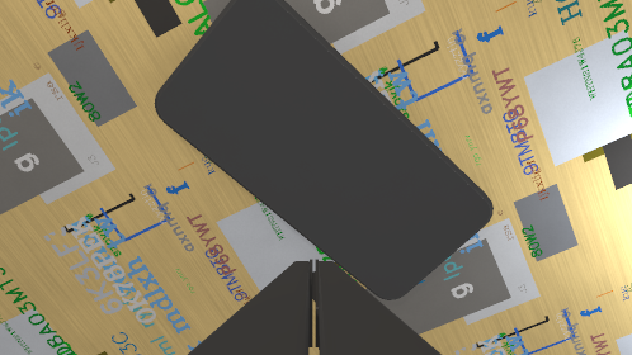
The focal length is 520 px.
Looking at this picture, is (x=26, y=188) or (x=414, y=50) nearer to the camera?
(x=414, y=50)

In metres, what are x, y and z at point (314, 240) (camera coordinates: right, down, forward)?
(-0.001, 0.029, 0.240)

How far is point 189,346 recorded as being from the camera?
0.892 feet

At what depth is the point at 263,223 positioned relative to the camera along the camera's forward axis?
246mm

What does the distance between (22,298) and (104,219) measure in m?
0.066

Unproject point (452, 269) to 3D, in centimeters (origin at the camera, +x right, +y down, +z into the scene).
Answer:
(6.7, 4.5, 25.4)

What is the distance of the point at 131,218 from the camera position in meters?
0.246

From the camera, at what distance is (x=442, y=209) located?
234 millimetres

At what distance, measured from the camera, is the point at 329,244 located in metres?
0.241

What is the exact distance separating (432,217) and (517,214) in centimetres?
4.3

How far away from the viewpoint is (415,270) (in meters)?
0.245

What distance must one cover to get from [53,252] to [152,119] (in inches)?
3.43

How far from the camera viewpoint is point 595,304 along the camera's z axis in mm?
260

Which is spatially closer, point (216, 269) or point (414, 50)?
point (414, 50)

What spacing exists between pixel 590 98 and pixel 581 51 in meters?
0.021

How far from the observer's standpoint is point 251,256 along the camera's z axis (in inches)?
9.95
